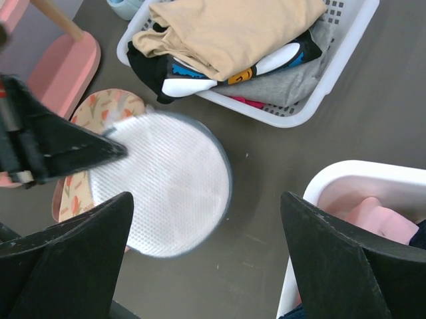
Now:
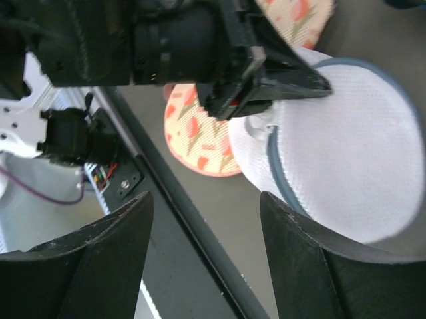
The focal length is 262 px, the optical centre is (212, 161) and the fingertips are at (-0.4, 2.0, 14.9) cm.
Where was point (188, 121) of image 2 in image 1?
[72, 201]
